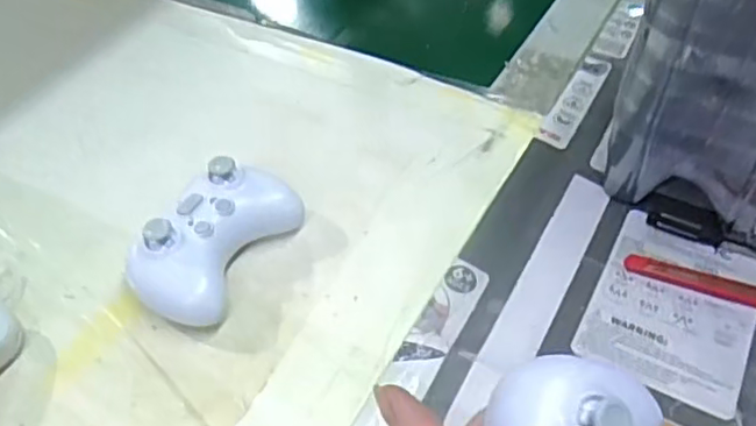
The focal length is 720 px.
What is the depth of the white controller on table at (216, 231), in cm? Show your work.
Opposite edges: (267, 172), (152, 310)
Physical span ≈ 10.7 cm
Span in the image = √((267 − 152)² + (310 − 172)²) = 180 px
Depth = focal length × physical span / span in the image = 720 × 10.7 / 180 = 42.8 cm
